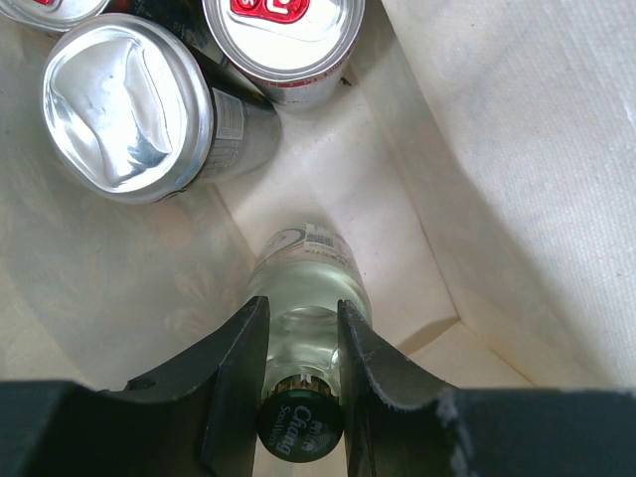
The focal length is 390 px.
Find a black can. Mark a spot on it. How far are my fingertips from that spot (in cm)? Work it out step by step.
Where the fingertips would meet: at (302, 305), depth ≈ 14.8 cm
Black can: at (129, 104), depth ≈ 11.3 cm
Ahead = object depth − fingertip depth = 11.3 − 14.8 = -3.5 cm
Right of the fingertips ≈ -4.9 cm
Down from the fingertips ≈ -6.5 cm
Total distance = √(ahead² + right² + down²) = √((-3.5)² + (-4.9)² + (-6.5)²) = 8.9 cm
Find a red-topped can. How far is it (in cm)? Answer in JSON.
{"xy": [283, 40], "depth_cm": 12.6}
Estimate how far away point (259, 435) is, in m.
0.116
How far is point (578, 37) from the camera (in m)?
0.070
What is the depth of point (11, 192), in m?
0.130
